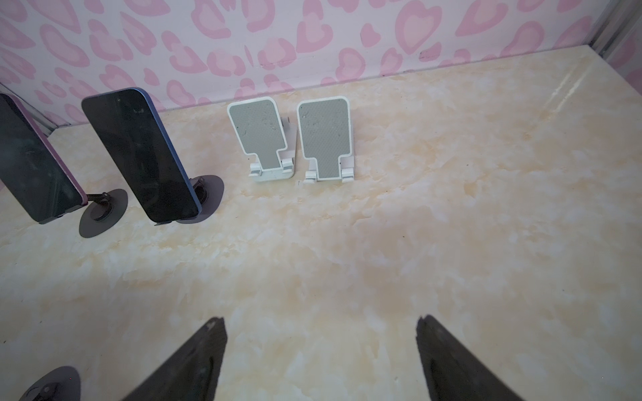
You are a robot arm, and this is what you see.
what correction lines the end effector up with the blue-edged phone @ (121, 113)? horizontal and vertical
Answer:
Left by 20.3 centimetres and up by 5.9 centimetres.
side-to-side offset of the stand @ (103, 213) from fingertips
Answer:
Left by 34.5 centimetres.
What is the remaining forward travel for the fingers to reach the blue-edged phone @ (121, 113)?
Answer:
18.8 centimetres.
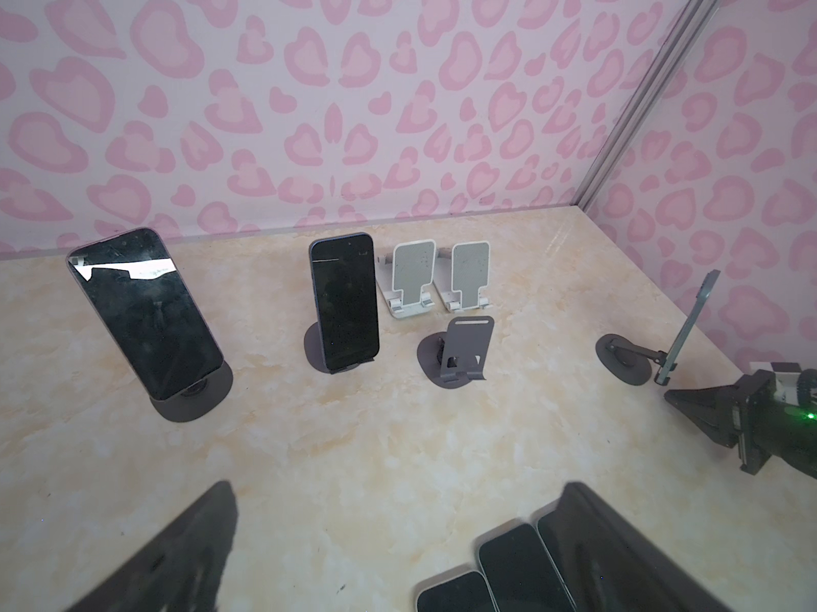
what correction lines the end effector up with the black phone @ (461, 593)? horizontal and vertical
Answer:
Right by 6.3 centimetres and down by 27.8 centimetres.
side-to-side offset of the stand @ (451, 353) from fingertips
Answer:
Right by 7.2 centimetres.
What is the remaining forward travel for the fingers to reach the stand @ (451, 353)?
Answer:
28.6 centimetres.
